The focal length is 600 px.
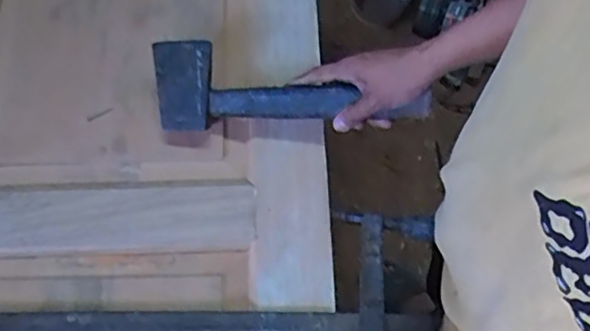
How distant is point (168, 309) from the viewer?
2.245 ft

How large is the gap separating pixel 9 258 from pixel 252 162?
31.2 centimetres

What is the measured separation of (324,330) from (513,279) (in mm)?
350

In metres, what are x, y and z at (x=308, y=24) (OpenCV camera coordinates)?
(0.019, -0.192, 0.813)

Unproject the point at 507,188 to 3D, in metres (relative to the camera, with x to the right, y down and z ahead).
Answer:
(0.120, 0.013, 0.337)

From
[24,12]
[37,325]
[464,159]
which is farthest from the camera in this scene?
[24,12]

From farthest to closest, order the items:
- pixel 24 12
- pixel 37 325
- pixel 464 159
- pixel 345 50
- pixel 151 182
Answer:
pixel 345 50 > pixel 24 12 > pixel 151 182 > pixel 37 325 > pixel 464 159

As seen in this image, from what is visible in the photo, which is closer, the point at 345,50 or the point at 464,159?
the point at 464,159

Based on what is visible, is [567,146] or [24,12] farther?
[24,12]

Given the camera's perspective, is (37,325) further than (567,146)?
Yes

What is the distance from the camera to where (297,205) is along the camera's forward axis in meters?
0.72

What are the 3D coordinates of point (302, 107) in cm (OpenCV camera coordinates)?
(0.9, -6.9, 70.9)

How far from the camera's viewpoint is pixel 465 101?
162.0 cm

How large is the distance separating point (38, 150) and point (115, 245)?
158 millimetres

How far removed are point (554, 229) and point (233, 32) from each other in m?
0.62

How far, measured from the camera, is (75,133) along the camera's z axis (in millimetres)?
754

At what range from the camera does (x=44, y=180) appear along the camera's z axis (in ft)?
2.45

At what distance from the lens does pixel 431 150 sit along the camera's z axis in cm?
162.4

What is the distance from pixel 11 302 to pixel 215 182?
27.1 centimetres

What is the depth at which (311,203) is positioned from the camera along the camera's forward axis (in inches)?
28.48

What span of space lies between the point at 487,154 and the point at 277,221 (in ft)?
1.24

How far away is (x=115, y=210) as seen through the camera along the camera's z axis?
0.73 meters

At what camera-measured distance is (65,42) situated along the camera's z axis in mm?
798
